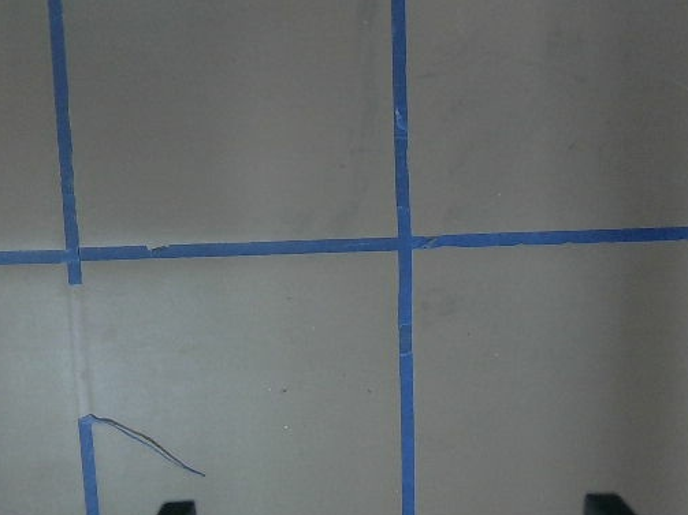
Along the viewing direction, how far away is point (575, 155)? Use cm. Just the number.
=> 47.0
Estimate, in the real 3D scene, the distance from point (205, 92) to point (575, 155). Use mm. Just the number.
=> 272
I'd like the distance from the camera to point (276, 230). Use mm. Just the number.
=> 471
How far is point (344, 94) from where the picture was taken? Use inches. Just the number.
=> 18.3
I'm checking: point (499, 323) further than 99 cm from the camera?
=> no
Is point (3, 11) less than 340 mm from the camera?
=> no
